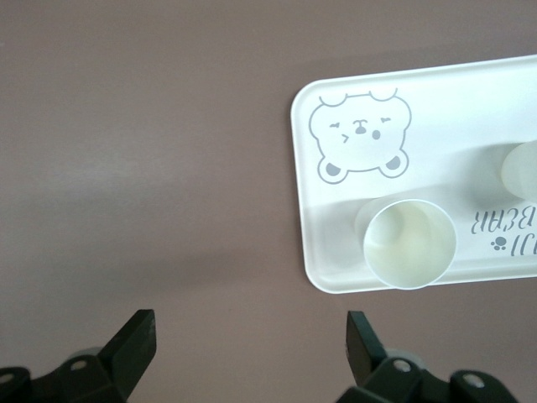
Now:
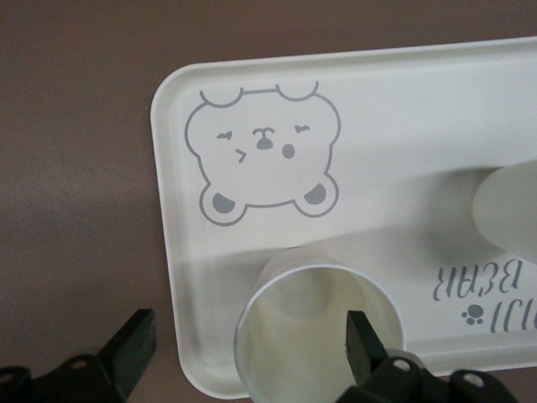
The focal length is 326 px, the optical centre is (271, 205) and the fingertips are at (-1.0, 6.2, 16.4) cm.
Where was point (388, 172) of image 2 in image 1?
[443, 147]
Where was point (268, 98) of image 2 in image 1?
[363, 100]
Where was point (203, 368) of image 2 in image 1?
[318, 276]
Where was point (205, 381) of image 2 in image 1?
[320, 283]
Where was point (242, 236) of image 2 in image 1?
[345, 190]
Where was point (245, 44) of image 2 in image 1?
[348, 64]
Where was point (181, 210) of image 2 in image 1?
[306, 174]
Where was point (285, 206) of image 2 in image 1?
[373, 170]
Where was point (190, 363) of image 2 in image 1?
[311, 272]
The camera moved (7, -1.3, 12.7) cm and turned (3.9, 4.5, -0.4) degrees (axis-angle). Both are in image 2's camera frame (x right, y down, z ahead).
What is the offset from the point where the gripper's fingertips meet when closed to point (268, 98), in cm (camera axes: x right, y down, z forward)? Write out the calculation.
In image 1: (363, 100)
Lens distortion: small
With the camera's turn undone = (363, 100) rotated by (-3.9, -4.5, 0.4) degrees = (335, 126)
Shift in x = 335 - 268 = 67 px
Pixels from centre = 335 - 271 = 64 px
Depth = (focal length × move right - pixels from centre × move ahead) / shift = (326 × 7 - 64 × 12.7) / 67 = (2282 - 812.8) / 67 = 1469.2 / 67 = 21.9 cm
Right of the camera = (x - centre x) × depth / focal length = (268 - 271) × 21.9 / 326 = -0.2 cm
Down from the camera = (y - centre y) × depth / focal length = (98 - 205) × 21.9 / 326 = -7.2 cm
Offset = (right, down, depth) - fingertips = (-0.2, -7.2, 21.9) - (-1.0, 6.2, 16.4) = (0.8, -13.4, 5.5) cm
Would the fingertips close on that exact spot? no
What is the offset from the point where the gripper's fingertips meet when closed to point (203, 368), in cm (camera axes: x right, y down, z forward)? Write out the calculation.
In image 1: (318, 276)
Lens distortion: small
With the camera's turn undone = (318, 276) rotated by (-3.9, -4.5, 0.4) degrees = (292, 299)
Shift in x = 292 - 203 = 89 px
Pixels from centre = 292 - 271 = 21 px
Depth = (focal length × move right - pixels from centre × move ahead) / shift = (326 × 7 - 21 × 12.7) / 89 = (2282 - 266.7) / 89 = 2015.3 / 89 = 22.6 cm
Right of the camera = (x - centre x) × depth / focal length = (203 - 271) × 22.6 / 326 = -4.7 cm
Down from the camera = (y - centre y) × depth / focal length = (368 - 205) × 22.6 / 326 = 11.3 cm
Offset = (right, down, depth) - fingertips = (-4.7, 11.3, 22.6) - (-1.0, 6.2, 16.4) = (-3.7, 5.1, 6.2) cm
Would the fingertips close on that exact spot? no
